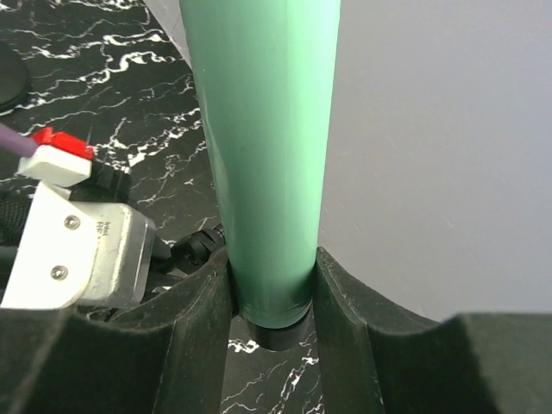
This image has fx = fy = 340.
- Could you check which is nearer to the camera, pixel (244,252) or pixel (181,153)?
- Pixel (244,252).
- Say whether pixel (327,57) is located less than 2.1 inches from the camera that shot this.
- No.
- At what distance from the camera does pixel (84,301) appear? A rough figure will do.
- 5 inches.
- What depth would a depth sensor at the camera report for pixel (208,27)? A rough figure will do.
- 3 inches.
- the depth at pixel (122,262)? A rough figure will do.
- 5 inches.
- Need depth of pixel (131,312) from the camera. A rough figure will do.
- 3 inches.
